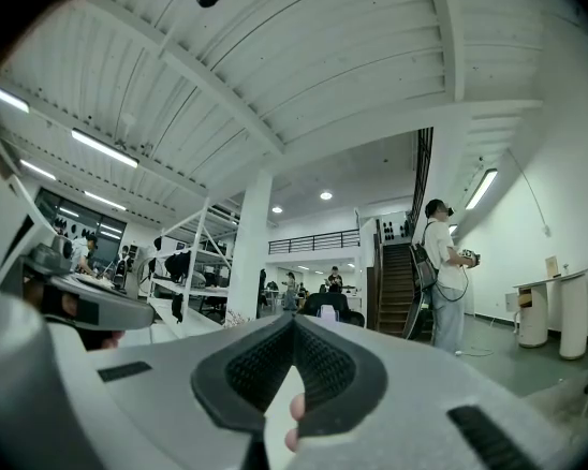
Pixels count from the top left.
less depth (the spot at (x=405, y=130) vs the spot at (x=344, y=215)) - The spot at (x=405, y=130)
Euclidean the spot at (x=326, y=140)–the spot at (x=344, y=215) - 6.57 metres
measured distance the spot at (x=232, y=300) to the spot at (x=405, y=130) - 2.56 metres
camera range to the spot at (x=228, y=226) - 2.09 metres
